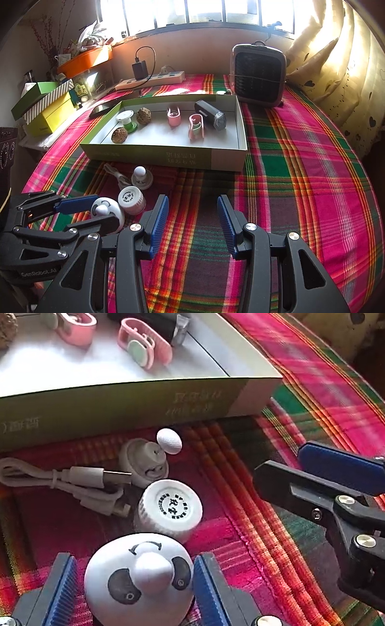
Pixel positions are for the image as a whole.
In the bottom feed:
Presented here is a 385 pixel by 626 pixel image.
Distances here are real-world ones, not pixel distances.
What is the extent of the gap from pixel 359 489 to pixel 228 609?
0.122 m

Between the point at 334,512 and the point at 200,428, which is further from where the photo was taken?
the point at 200,428

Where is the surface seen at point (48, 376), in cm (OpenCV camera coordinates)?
(-8.7, -5.9, 18.3)

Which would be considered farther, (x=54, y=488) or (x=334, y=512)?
(x=54, y=488)

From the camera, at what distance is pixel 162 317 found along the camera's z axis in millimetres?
234

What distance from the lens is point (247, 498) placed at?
0.600 feet

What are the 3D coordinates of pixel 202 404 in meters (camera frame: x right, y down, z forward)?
(0.006, -0.038, 0.191)

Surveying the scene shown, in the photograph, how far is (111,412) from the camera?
0.157 metres

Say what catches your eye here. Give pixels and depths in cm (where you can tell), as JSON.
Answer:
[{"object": "green box", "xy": [54, 427], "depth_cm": 14.3}, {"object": "small white jar", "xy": [170, 509], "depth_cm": 13.5}, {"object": "panda toy", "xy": [139, 590], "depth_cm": 10.7}, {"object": "coiled white cable", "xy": [60, 480]}]

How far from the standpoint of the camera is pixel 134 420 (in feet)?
0.565

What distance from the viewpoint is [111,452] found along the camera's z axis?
6.52 inches

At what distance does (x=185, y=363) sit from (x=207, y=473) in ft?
0.347

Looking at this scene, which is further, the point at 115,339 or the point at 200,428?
the point at 115,339

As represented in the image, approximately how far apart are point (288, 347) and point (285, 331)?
60 mm

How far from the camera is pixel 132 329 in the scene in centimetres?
21.9

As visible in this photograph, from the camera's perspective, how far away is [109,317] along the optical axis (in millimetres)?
247

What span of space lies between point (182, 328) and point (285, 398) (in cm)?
10.6

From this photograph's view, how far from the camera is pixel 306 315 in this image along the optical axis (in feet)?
2.374
